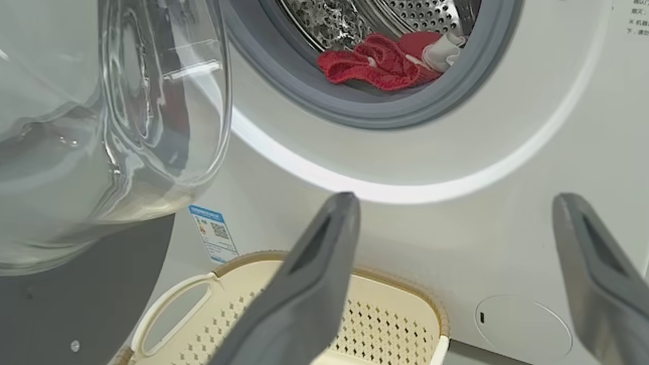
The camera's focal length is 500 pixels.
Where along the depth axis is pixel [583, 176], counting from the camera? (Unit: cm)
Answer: approximately 34.7 cm
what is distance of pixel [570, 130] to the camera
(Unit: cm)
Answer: approximately 33.5 cm
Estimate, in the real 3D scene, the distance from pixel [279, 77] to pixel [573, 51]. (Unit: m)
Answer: approximately 0.276 m
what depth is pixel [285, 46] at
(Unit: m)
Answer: approximately 0.523 m
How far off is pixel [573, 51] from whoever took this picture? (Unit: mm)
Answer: approximately 321 mm
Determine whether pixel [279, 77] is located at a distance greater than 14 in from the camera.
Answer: yes
